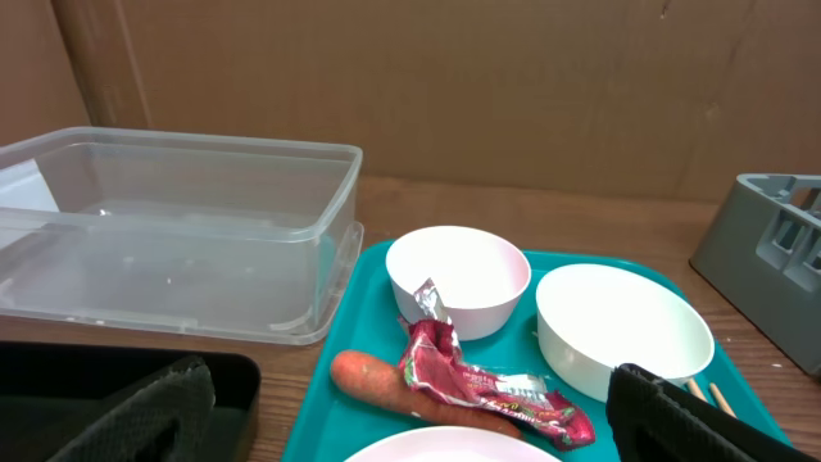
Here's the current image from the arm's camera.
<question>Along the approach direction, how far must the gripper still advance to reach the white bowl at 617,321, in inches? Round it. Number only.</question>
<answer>8</answer>
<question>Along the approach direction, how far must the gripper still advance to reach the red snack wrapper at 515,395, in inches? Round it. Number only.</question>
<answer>5</answer>
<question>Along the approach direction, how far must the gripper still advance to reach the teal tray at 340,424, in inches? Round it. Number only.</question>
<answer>4</answer>
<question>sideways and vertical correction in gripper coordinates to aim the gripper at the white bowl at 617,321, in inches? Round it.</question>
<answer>right: 7, then down: 6</answer>
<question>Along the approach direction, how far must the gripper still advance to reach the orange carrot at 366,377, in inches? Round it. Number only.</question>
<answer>5</answer>
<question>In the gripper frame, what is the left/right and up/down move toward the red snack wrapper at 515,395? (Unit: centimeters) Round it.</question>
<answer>right: 7, then down: 14</answer>
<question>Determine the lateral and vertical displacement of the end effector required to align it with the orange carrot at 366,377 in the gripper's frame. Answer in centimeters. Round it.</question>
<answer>left: 3, then down: 13</answer>
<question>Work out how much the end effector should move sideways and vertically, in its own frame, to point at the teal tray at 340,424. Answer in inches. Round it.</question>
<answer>left: 2, then down: 6</answer>
